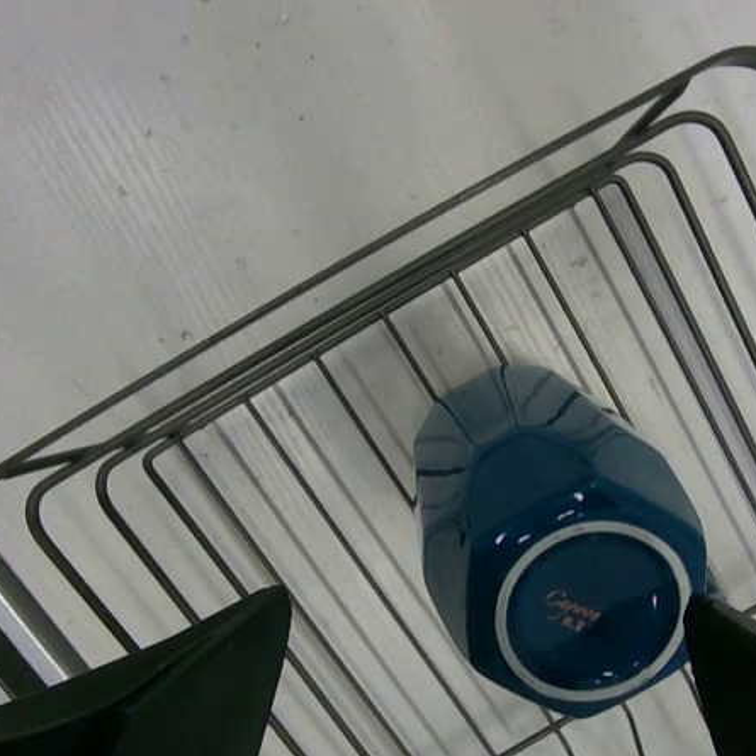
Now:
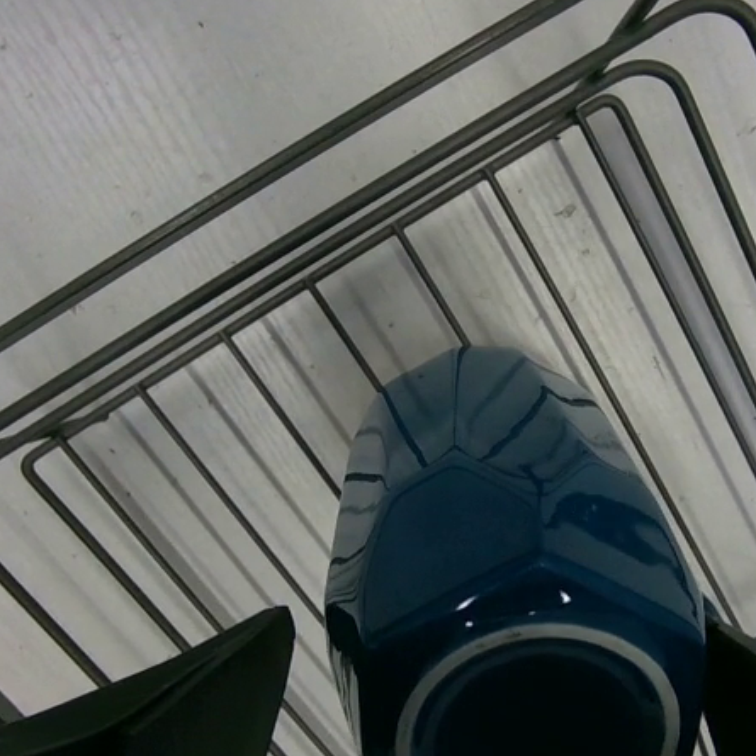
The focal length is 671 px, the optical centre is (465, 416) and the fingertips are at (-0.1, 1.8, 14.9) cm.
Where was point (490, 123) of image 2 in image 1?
[525, 196]
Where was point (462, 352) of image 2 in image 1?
[503, 368]
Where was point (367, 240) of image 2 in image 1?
[430, 282]
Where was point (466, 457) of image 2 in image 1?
[529, 427]
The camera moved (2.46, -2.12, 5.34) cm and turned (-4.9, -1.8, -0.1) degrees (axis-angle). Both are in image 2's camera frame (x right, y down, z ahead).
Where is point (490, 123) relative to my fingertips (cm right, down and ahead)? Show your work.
In image 1: (525, 196)
Lens distortion: small
Corrected for the turn = (525, 196) rotated by (4.9, 1.8, 0.1) degrees = (549, 130)
Disparity in x = 549 − 490 = 59 px
Pixels from centre = 549 − 465 = 84 px
Depth = (focal length × move right − pixels from centre × move ahead) / disparity = (671 × 2.46 − 84 × 5.34) / 59 = (1650.66 − 448.56) / 59 = 1202.1 / 59 = 20.4 cm
Right of the camera = (x − centre x) × depth / focal length = (490 − 465) × 20.4 / 671 = 0.8 cm
Down from the camera = (y − centre y) × depth / focal length = (123 − 416) × 20.4 / 671 = -8.9 cm
Offset = (right, down, depth) − fingertips = (0.8, -8.9, 20.4) − (-0.1, 1.8, 14.9) = (0.9, -10.7, 5.5) cm
Would the fingertips close on that exact spot? no
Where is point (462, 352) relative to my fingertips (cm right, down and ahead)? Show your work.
In image 1: (503, 368)
Lens distortion: small
Corrected for the turn = (503, 368) rotated by (4.9, 1.8, 0.1) degrees = (525, 310)
Disparity in x = 525 − 462 = 63 px
Pixels from centre = 525 − 465 = 60 px
Depth = (focal length × move right − pixels from centre × move ahead) / disparity = (671 × 2.46 − 60 × 5.34) / 63 = (1650.66 − 320.4) / 63 = 1330.26 / 63 = 21.1 cm
Right of the camera = (x − centre x) × depth / focal length = (462 − 465) × 21.1 / 671 = -0.1 cm
Down from the camera = (y − centre y) × depth / focal length = (352 − 416) × 21.1 / 671 = -2.0 cm
Offset = (right, down, depth) − fingertips = (-0.1, -2.0, 21.1) − (-0.1, 1.8, 14.9) = (0.0, -3.8, 6.2) cm
Would the fingertips close on that exact spot? no
